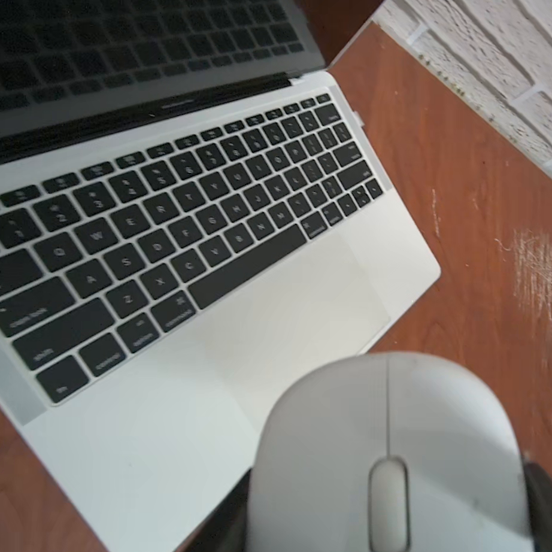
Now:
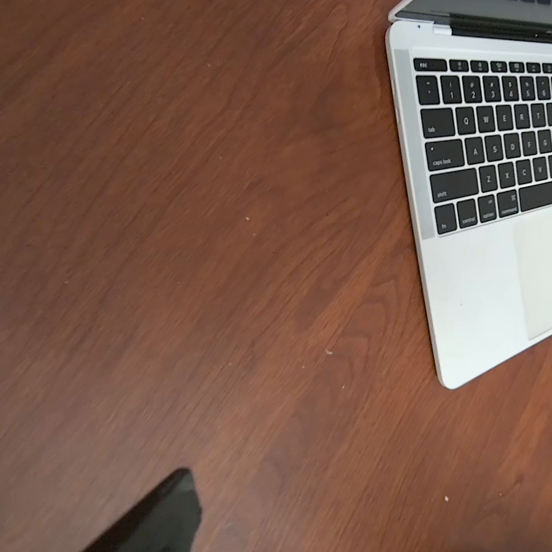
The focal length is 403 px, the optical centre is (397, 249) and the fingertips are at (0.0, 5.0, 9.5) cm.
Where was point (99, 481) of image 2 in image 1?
out of view
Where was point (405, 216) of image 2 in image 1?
out of view
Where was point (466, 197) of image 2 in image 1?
[94, 336]
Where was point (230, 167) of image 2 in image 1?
out of view
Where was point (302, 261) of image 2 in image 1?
out of view
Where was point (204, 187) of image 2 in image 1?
out of view
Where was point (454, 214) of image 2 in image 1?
[78, 366]
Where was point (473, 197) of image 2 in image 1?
[107, 332]
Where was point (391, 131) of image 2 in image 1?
out of view
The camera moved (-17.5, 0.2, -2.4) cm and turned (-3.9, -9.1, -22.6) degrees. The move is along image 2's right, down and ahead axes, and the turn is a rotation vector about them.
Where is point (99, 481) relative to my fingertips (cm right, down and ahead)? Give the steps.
Same point in image 1: out of view, so can't triangulate
Depth by eye ≈ 16.7 cm
Right of the camera ≈ -12.4 cm
Down from the camera ≈ 9.0 cm
Offset = (right, down, depth) - fingertips = (-12.4, 9.0, 16.7) - (0.0, 5.0, 9.5) = (-12.4, 4.0, 7.2) cm
If I closed now, would that point be between the fingertips? no
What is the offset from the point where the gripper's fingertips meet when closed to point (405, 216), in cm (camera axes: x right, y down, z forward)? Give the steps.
Same point in image 1: out of view, so can't triangulate
Depth by eye ≈ 24.9 cm
Right of the camera = (x - centre x) × depth / focal length = (405 - 397) × 24.9 / 403 = 0.5 cm
Down from the camera = (y - centre y) × depth / focal length = (216 - 249) × 24.9 / 403 = -2.0 cm
Offset = (right, down, depth) - fingertips = (0.5, -2.0, 24.9) - (0.0, 5.0, 9.5) = (0.5, -7.0, 15.4) cm
If I closed now, would that point be between the fingertips? no
